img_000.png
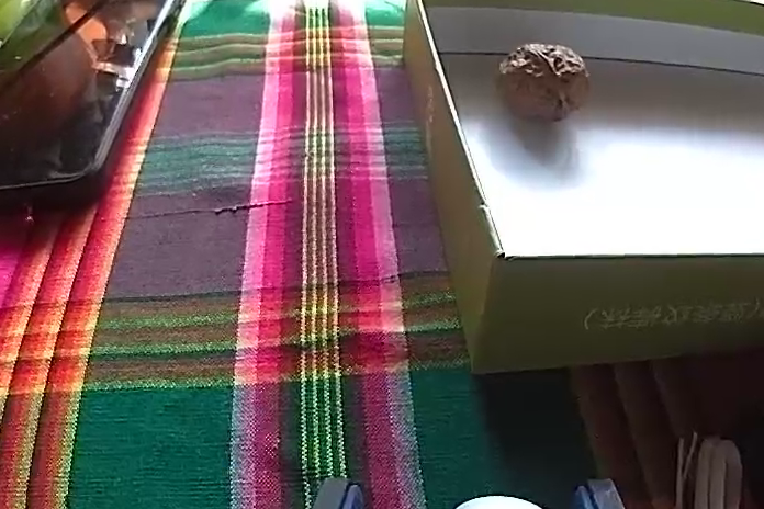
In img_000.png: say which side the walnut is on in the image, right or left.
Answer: right
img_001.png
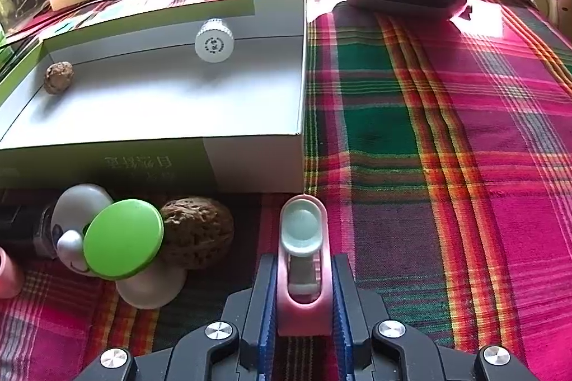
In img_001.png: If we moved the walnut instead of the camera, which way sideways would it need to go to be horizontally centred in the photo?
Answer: right
